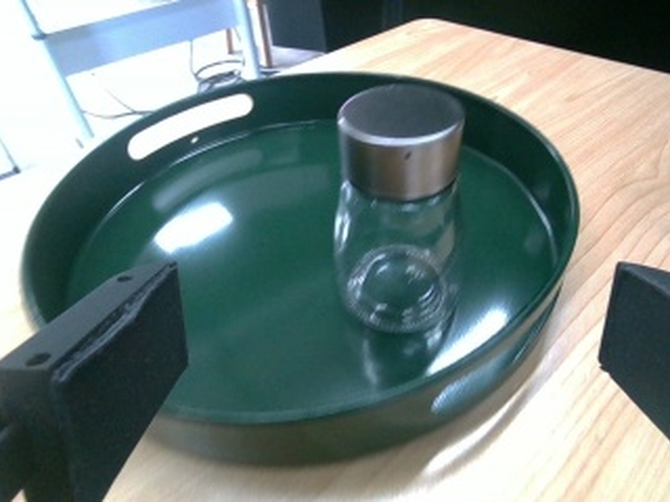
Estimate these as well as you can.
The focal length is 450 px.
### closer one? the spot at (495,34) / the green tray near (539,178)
the green tray near (539,178)

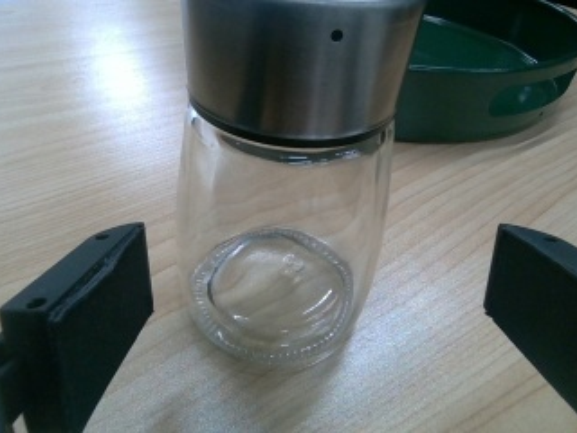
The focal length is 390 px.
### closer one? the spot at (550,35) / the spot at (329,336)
the spot at (329,336)

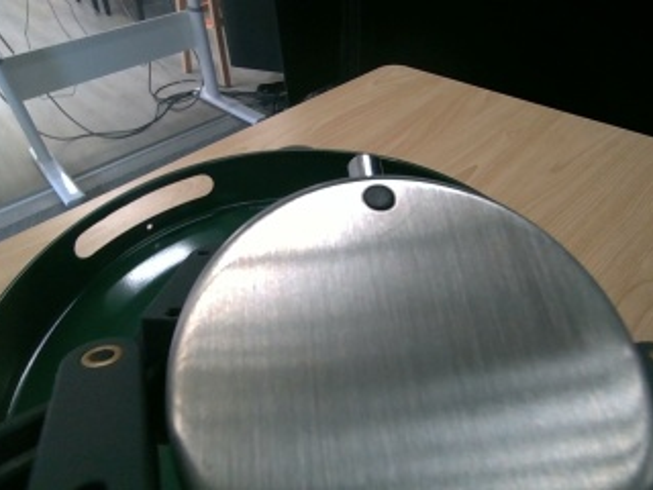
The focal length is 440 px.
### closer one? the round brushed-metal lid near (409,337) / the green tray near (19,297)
the round brushed-metal lid

